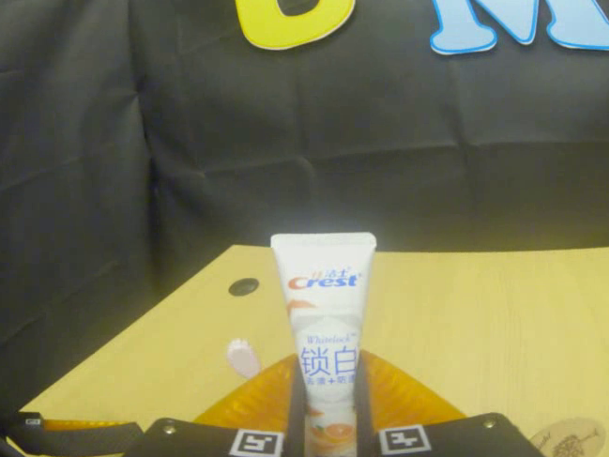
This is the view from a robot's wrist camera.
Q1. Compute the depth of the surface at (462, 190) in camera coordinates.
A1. around 444 millimeters

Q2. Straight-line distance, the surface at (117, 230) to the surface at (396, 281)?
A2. around 753 millimeters

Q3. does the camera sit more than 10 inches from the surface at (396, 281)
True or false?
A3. true

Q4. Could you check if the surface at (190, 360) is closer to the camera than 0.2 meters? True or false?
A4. false

